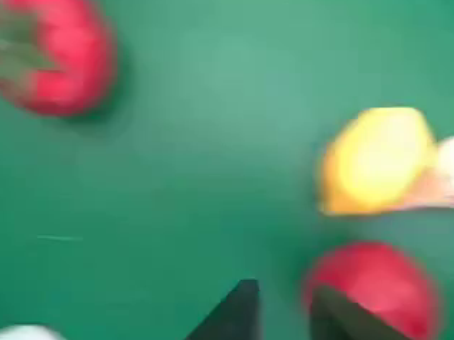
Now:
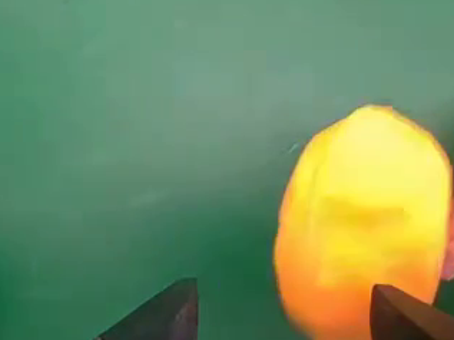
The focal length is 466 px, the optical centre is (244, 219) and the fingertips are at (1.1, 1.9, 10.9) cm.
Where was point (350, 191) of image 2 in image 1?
[386, 140]
